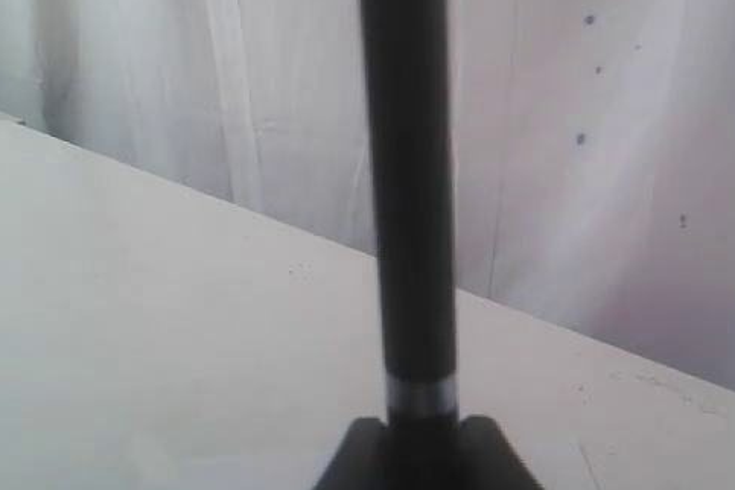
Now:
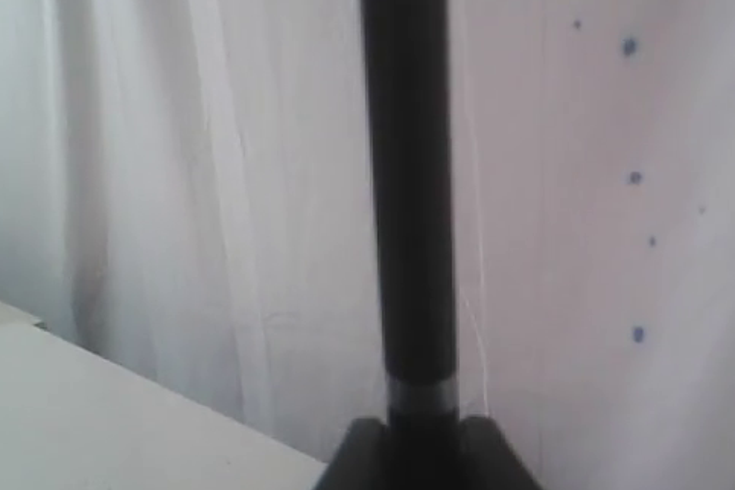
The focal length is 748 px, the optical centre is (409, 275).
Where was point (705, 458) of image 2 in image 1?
[618, 228]
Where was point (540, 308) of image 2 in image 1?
[507, 118]
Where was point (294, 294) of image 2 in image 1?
[285, 101]
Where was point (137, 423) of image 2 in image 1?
[158, 210]
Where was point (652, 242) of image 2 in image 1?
[598, 70]
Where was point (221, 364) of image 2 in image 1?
[210, 161]
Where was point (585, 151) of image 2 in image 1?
out of view
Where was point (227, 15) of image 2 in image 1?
out of view
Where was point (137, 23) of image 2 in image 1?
out of view
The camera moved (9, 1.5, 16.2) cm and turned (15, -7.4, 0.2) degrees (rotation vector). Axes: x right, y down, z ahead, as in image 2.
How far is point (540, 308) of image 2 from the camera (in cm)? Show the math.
In image 1: (507, 118)
Lens distortion: small
With the camera's turn undone = (507, 118) rotated by (-15, 7.4, -0.2) degrees = (605, 314)
Shift in x = 605 - 540 = 65 px
Pixels from centre = 605 - 409 = 196 px
Depth = (focal length · move right - pixels from centre · move ahead) / shift = (748 · 9 - 196 · 16.2) / 65 = (6732 - 3175.2) / 65 = 3556.8 / 65 = 54.7 cm
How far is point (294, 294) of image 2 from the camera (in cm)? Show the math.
In image 1: (285, 101)
Lens distortion: small
With the camera's turn undone = (285, 101) rotated by (-15, 7.4, -0.2) degrees = (385, 301)
Shift in x = 385 - 294 = 91 px
Pixels from centre = 385 - 409 = -24 px
Depth = (focal length · move right - pixels from centre · move ahead) / shift = (748 · 9 - (-24) · 16.2) / 91 = (6732 - (-388.8)) / 91 = 7120.8 / 91 = 78.3 cm
